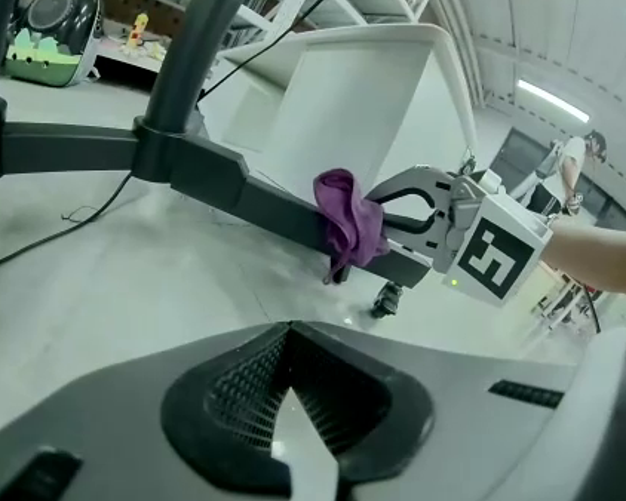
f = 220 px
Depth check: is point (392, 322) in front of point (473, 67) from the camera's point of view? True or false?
True.

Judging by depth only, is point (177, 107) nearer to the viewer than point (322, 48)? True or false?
True.

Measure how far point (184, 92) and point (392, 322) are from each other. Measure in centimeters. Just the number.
47.6

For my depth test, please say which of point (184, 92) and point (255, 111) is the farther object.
point (255, 111)

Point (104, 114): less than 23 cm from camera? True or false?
False.

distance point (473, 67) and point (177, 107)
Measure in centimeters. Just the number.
470.3

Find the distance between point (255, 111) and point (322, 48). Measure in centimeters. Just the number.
32.0

